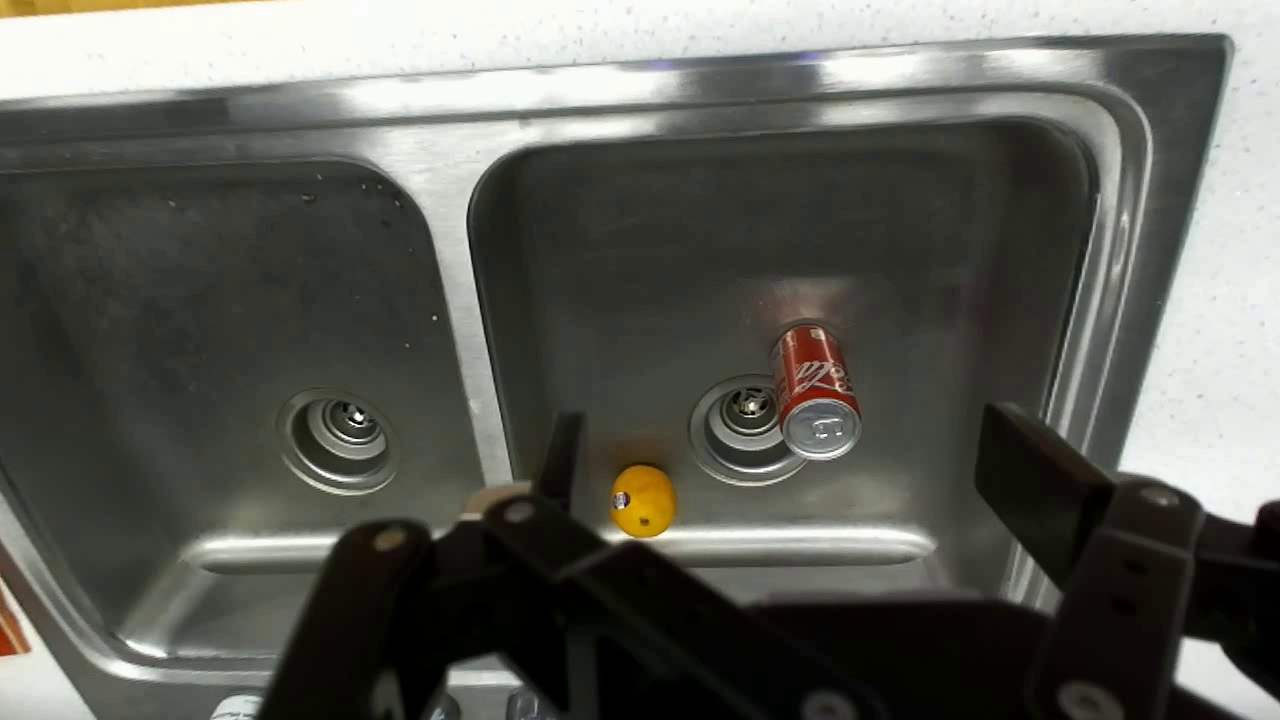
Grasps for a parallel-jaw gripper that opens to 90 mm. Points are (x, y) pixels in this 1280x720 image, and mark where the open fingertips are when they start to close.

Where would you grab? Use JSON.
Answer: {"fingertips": [[764, 417], [867, 392]]}

